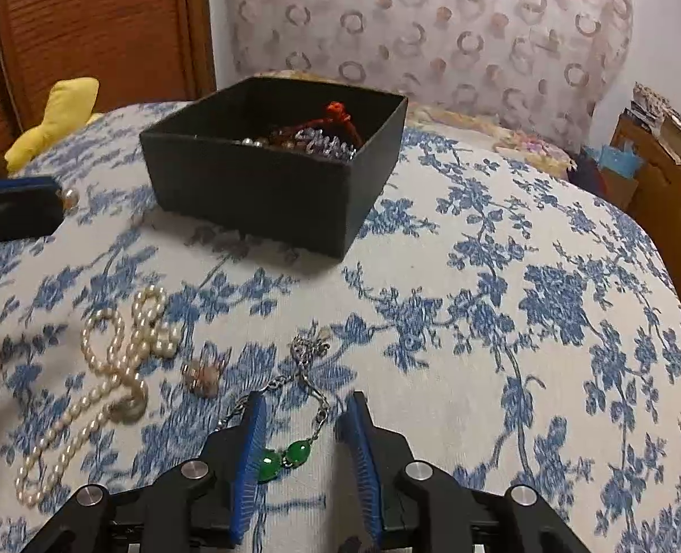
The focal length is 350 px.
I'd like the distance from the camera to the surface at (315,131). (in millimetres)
Around 197 mm.
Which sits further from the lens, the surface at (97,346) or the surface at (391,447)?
The surface at (97,346).
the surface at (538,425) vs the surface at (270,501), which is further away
The surface at (538,425).
